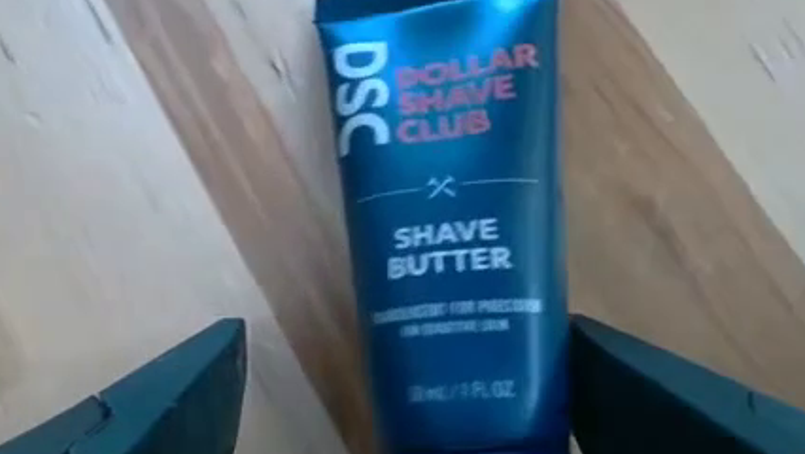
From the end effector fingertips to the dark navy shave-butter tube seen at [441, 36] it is 5.1 centimetres.
